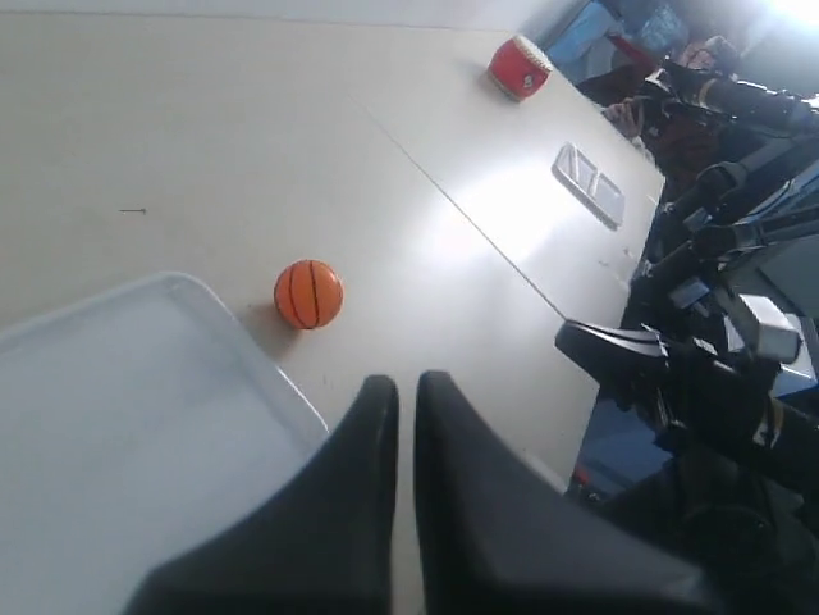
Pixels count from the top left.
- Is the orange ball's width under 4 cm? (Y/N)
- N
- The small grey tray and the orange ball: which one is nearer to the camera?
- The orange ball
